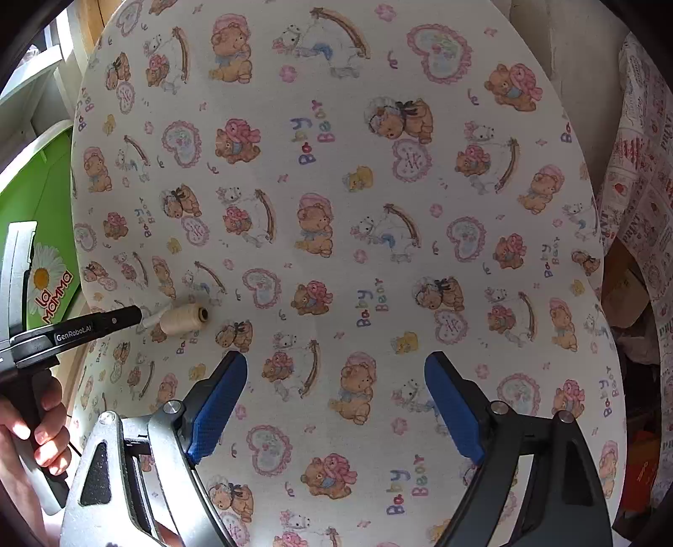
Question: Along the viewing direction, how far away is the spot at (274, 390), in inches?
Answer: 6.6 in

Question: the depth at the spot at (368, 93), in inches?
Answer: 4.4 in

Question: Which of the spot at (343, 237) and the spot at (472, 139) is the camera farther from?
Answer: the spot at (343, 237)

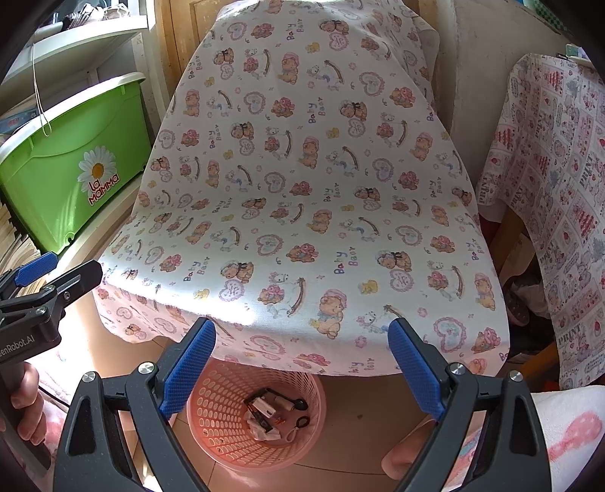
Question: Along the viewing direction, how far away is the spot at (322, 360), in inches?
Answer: 7.8 in

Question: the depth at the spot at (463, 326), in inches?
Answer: 6.6 in

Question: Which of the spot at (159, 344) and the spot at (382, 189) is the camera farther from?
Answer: the spot at (159, 344)

